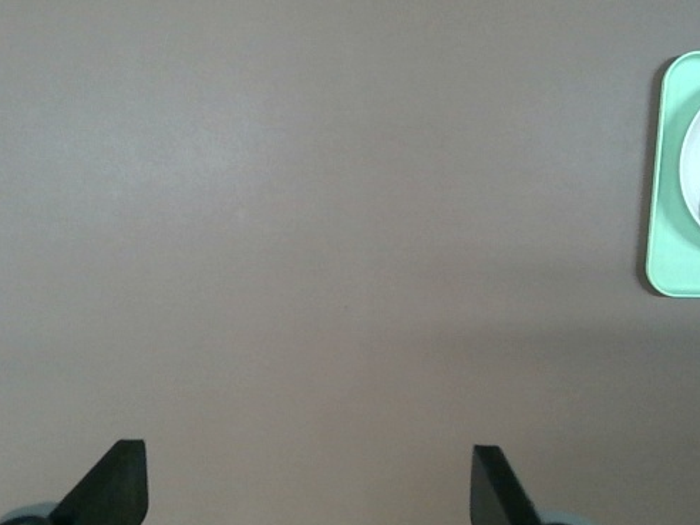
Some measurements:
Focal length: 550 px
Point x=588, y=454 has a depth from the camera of 26 inches.
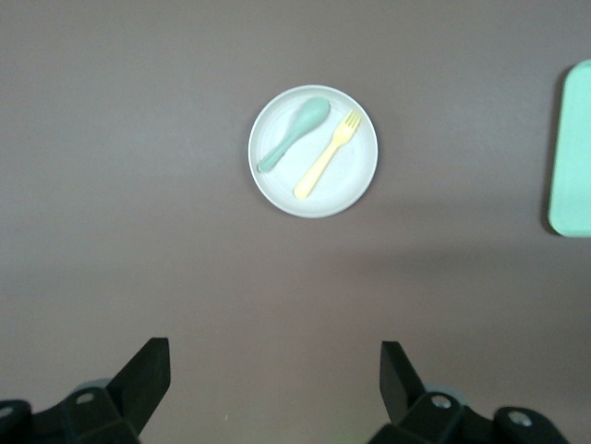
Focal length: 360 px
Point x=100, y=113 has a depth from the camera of 23 inches.
